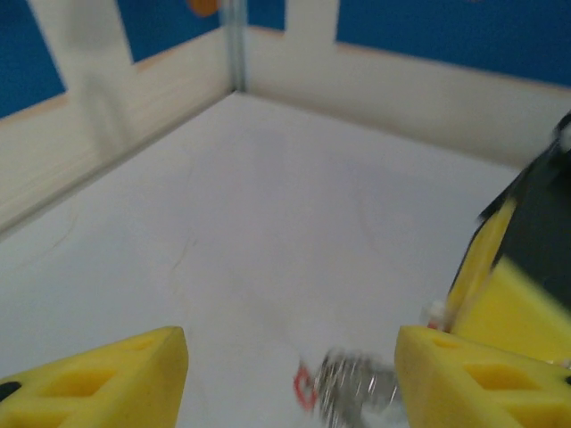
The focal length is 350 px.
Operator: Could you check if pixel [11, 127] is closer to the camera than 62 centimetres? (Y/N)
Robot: Y.
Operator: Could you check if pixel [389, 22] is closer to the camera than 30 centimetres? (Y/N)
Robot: N.
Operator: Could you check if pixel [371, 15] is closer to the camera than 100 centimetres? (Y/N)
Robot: Y.
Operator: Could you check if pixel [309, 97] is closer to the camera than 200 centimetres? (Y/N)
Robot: Y.
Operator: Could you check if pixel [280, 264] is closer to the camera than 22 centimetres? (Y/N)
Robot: N.
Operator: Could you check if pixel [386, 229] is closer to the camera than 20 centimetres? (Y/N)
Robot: N.
